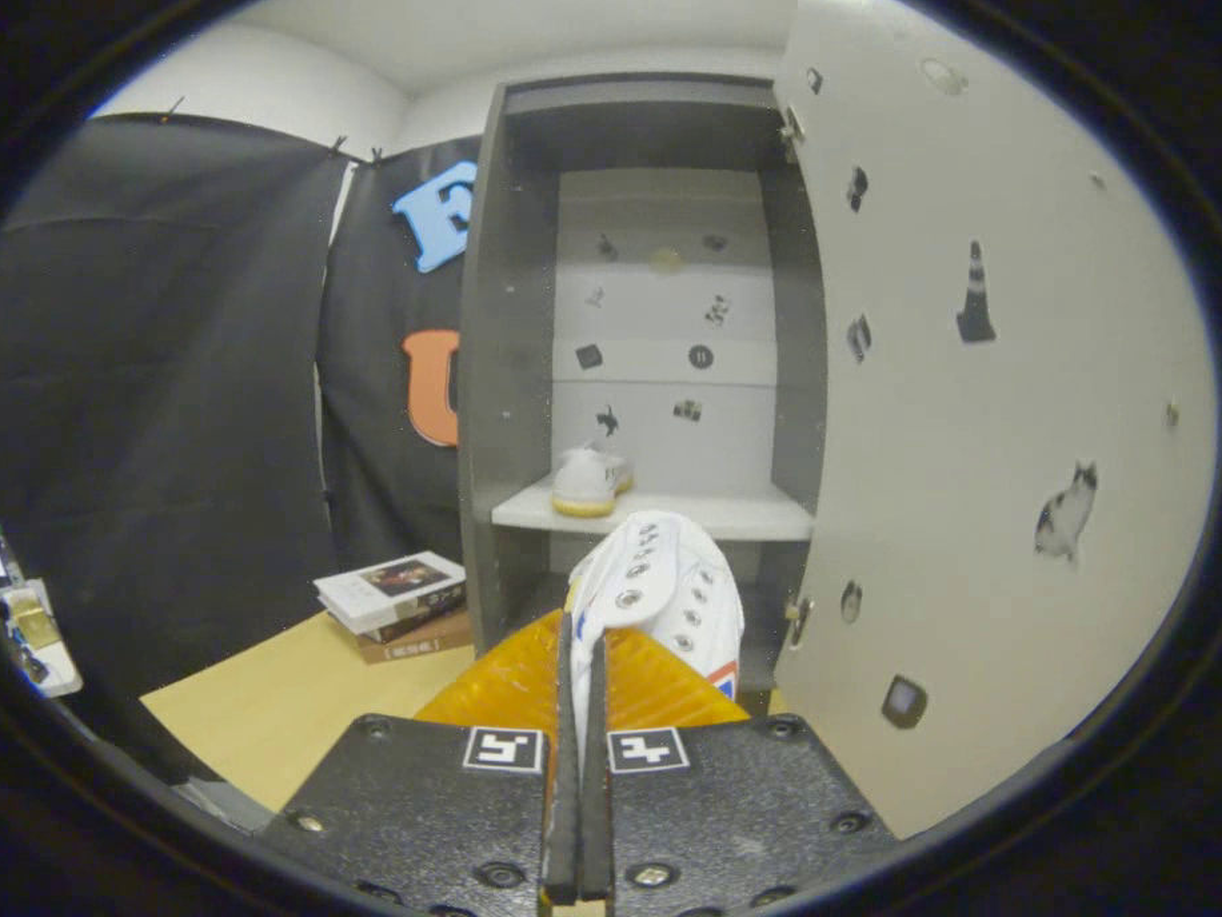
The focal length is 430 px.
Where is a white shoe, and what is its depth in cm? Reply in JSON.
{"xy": [595, 474], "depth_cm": 42.1}
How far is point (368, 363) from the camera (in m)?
0.953
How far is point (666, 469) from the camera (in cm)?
64.5
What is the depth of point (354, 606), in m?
0.562
